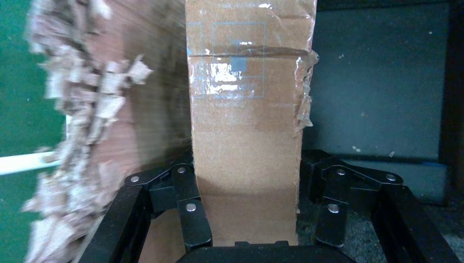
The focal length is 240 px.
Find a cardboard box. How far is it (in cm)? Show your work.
Position in the image: (251, 59)
Edges: (191, 123), (300, 121)
Size in pixels = √((300 − 191)² + (123 − 121)²) = 109 px
Real size ≈ 5.2 cm
Depth = focal length × real size ÷ size in pixels = 240 × 5.2 ÷ 109 = 11.4 cm
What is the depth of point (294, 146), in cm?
11.4
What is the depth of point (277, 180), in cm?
11.7
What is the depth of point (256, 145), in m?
0.115
